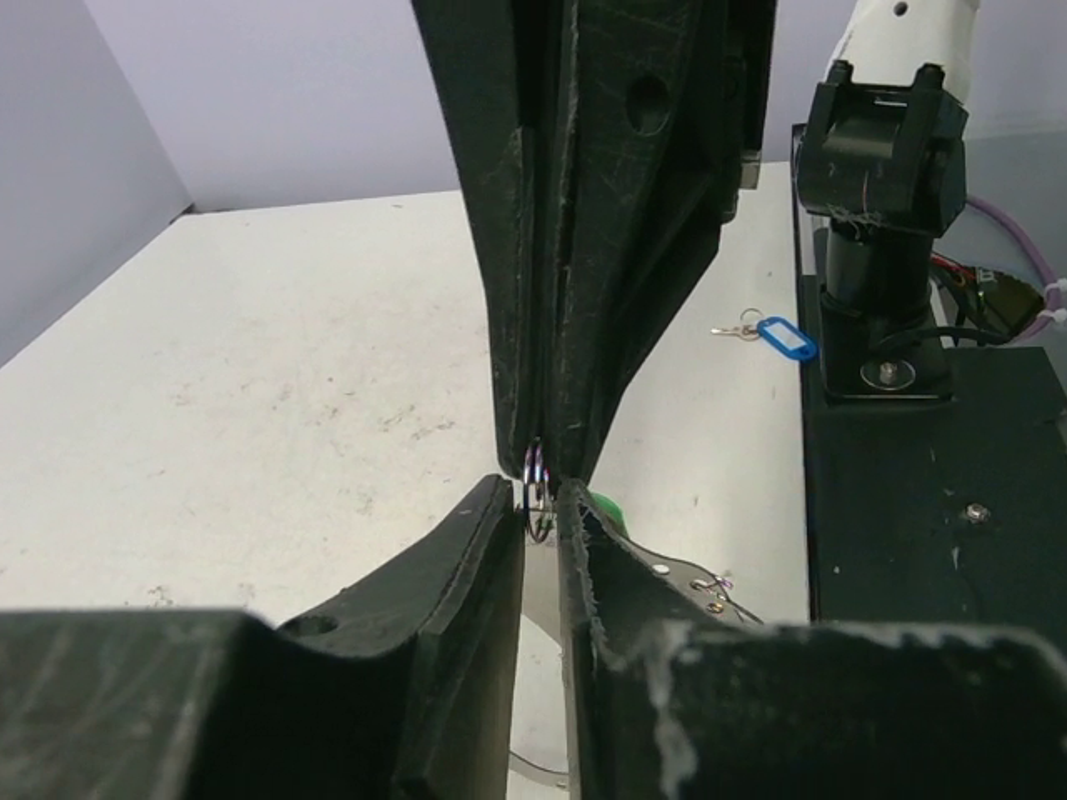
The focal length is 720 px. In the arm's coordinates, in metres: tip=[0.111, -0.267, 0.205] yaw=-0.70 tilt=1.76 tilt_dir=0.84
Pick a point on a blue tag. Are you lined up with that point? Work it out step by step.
Blue tag: pixel (777, 329)
Going straight down, the gripper lands at: (540, 509)
Error right in the image ≈ 0.117 m
Error up in the image ≈ 0.309 m
Image right, in the arm's axes = (cos(yaw), sin(yaw)) = (cos(-0.70), sin(-0.70)) = (0.765, -0.644)
Image up, in the arm's axes = (-sin(yaw), cos(yaw)) = (0.644, 0.765)
Move = error right × image right + error up × image up = 0.117 × (0.765, -0.644) + 0.309 × (0.644, 0.765) = (0.289, 0.161) m
Target = tip + move = (0.111, -0.267) + (0.289, 0.161) = (0.400, -0.106) m
Length of the move = √(0.289² + 0.161²) = 0.331 m
Lined up (within 0.02 m)? 0.331 ≥ 0.02, so no
